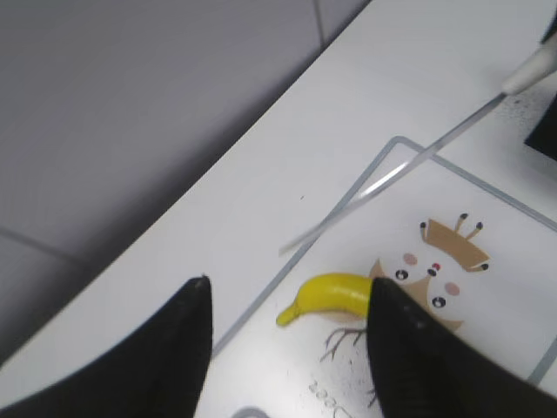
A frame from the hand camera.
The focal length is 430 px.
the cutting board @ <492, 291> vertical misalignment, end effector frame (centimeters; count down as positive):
14
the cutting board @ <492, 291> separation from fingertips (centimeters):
33
